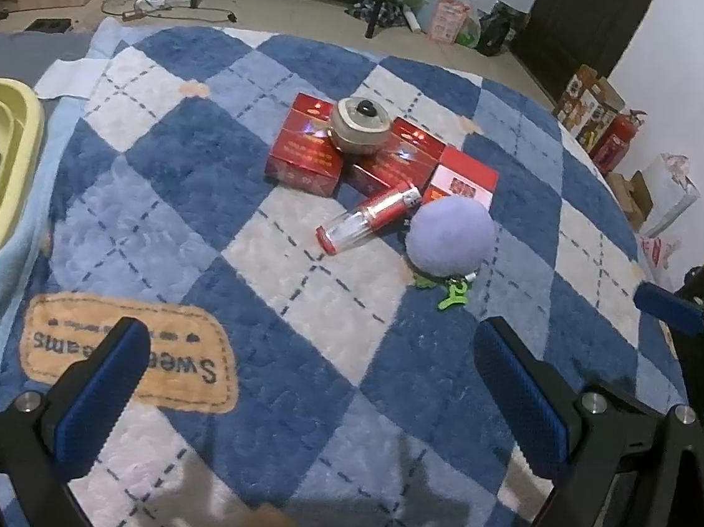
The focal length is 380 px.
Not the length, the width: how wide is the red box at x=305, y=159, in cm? Close to 5.0 cm.
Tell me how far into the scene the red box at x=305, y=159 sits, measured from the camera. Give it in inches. It's roughly 10.8 in from the lens.
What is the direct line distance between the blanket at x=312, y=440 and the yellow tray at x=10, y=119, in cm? Somewhere around 33.1 cm.
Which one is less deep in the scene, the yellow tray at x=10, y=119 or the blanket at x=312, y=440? The blanket is closer.
